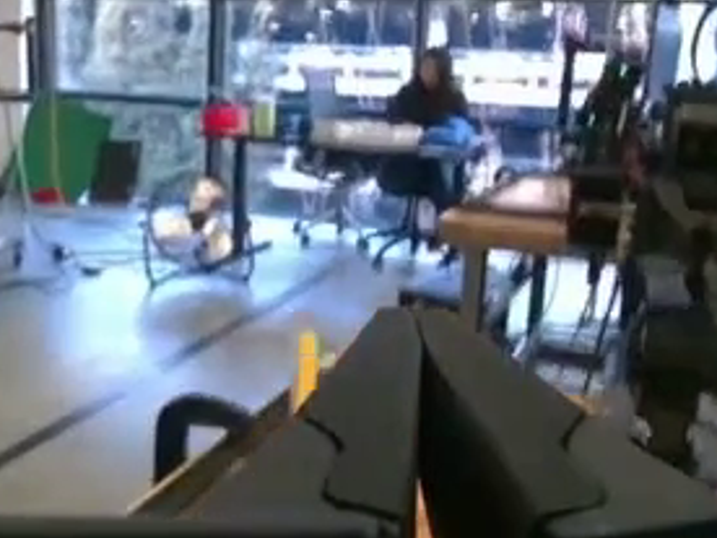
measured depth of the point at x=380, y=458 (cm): 6.9
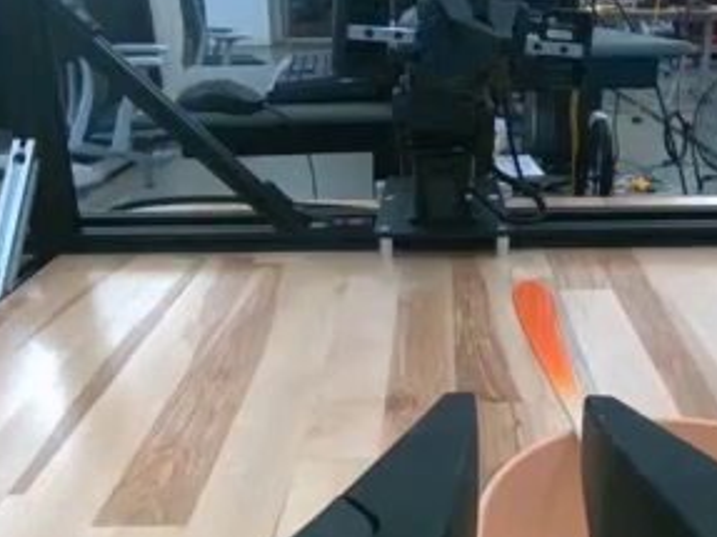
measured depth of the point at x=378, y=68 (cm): 58.1
